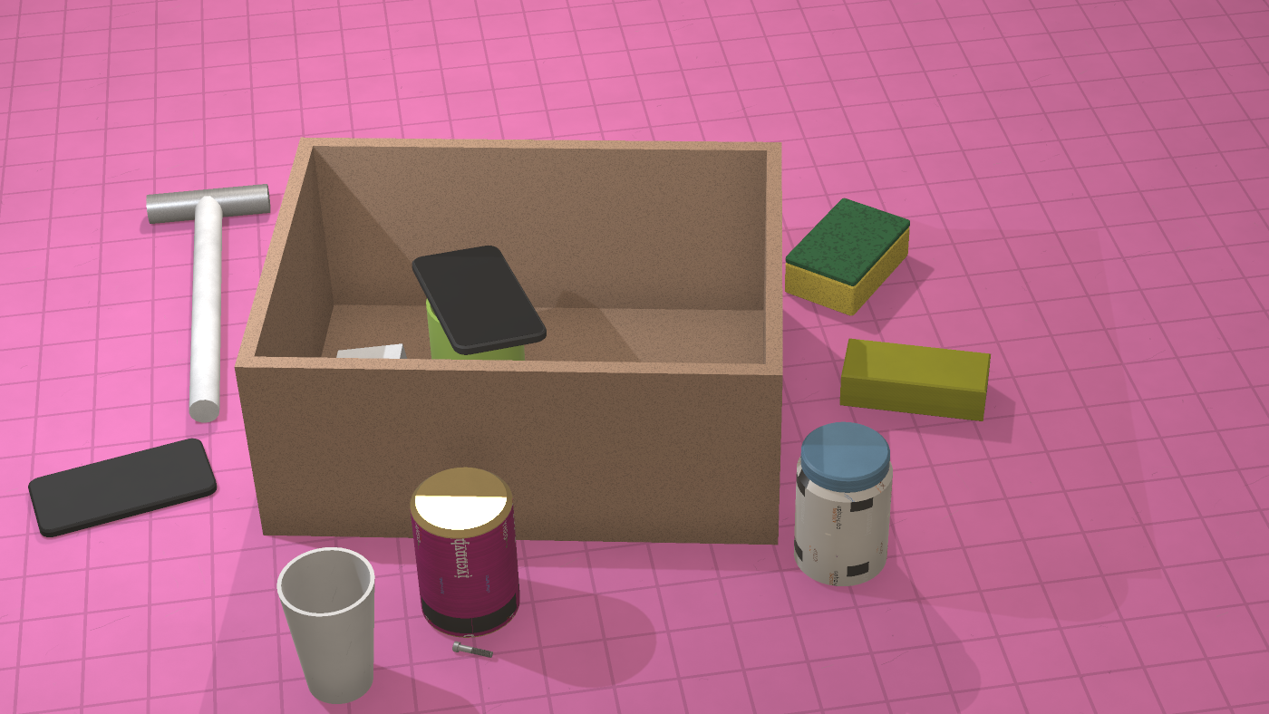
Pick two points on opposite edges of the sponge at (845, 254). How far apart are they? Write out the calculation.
True size ≈ 7.8 cm
Edge pixels: (815, 226), (879, 285)
Size in pixels = √((879 - 815)² + (285 - 226)²) = 87 px
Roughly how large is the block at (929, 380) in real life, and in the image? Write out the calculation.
True size ≈ 11.7 cm
Edge pixels: (842, 371), (986, 387)
Size in pixels = √((986 - 842)² + (387 - 371)²) = 145 px
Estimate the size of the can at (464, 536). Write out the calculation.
True size ≈ 12.6 cm
Edge pixels: (458, 467), (473, 637)
Size in pixels = √((473 - 458)² + (637 - 467)²) = 171 px
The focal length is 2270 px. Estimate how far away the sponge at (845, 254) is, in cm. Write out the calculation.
Depth = focal length · true size / size in pixels = 2270 · 7.8 / 87 = 203.5 cm
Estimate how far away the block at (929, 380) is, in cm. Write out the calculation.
Depth = focal length · true size / size in pixels = 2270 · 11.7 / 145 = 183.2 cm
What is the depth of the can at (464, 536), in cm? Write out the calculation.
Depth = focal length · true size / size in pixels = 2270 · 12.6 / 171 = 167.3 cm
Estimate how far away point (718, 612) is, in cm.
169.1
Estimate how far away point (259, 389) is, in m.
1.669
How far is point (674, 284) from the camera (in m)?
1.952
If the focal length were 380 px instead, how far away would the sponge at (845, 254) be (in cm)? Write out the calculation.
Depth = focal length · true size / size in pixels = 380 · 7.8 / 87 = 34.1 cm
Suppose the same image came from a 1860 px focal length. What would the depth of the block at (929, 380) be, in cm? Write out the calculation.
Depth = focal length · true size / size in pixels = 1860 · 11.7 / 145 = 150.1 cm
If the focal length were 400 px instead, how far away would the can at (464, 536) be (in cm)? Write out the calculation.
Depth = focal length · true size / size in pixels = 400 · 12.6 / 171 = 29.5 cm
